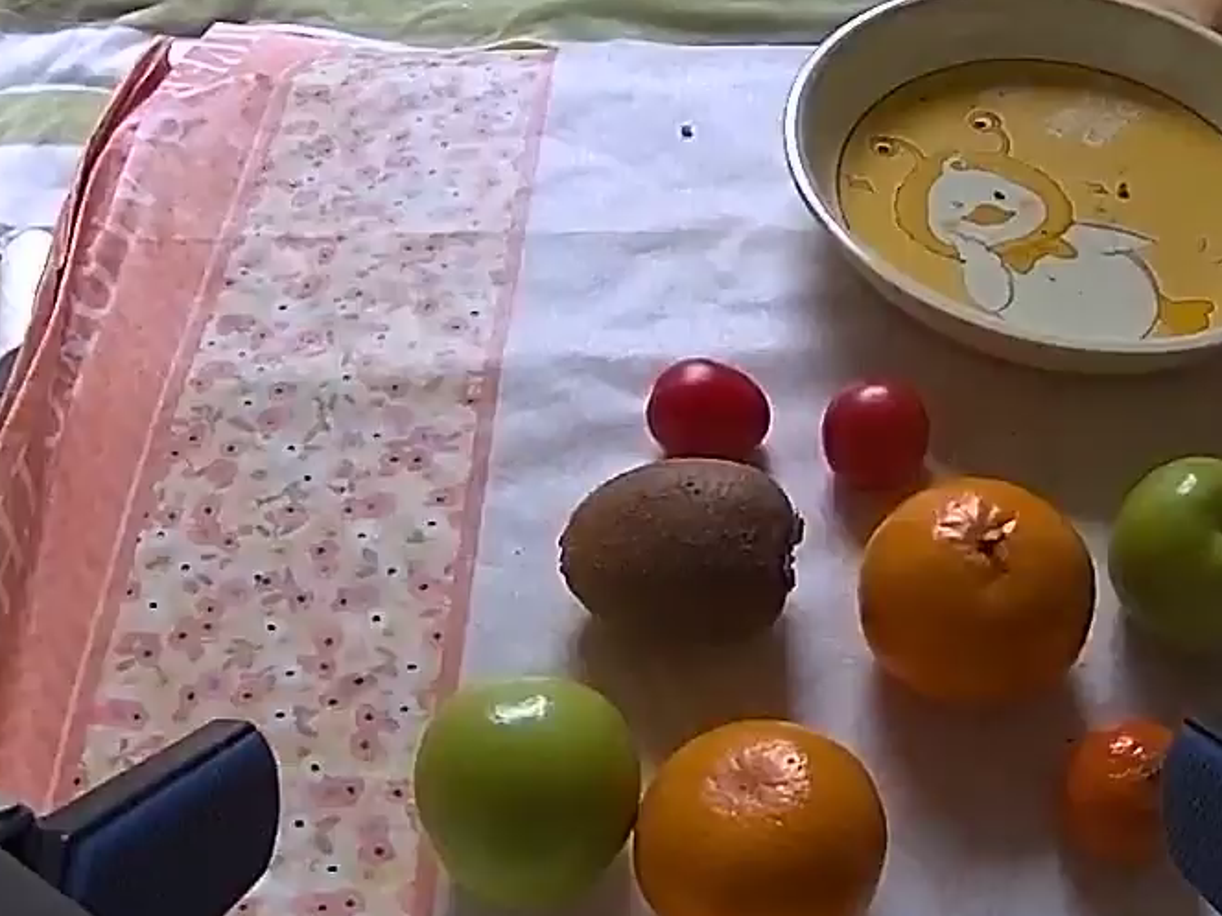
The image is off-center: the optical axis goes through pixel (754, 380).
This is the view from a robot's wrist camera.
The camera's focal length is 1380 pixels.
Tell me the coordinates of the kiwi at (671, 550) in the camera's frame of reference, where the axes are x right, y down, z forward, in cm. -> (-1.2, 3.3, 35.2)
